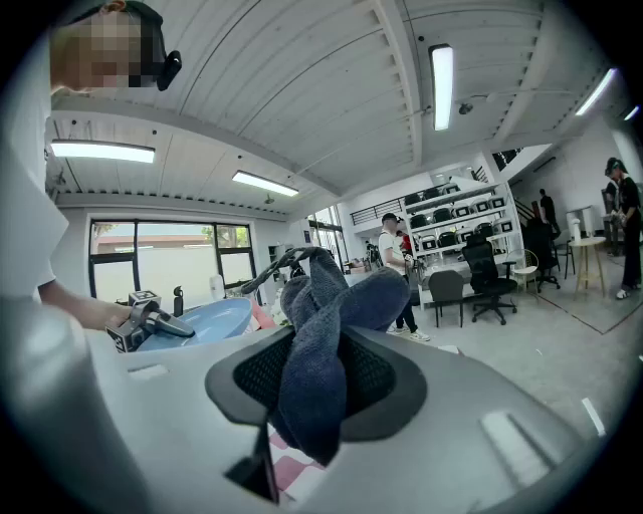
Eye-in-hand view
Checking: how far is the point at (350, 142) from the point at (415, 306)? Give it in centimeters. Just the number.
305.8
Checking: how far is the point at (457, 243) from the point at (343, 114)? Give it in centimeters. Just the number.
263.3
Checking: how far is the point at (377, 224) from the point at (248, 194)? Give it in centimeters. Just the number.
434.0
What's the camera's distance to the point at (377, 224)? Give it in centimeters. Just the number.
530.3
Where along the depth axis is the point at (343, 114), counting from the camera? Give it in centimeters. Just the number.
152.0
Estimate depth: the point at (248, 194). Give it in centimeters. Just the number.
301.8
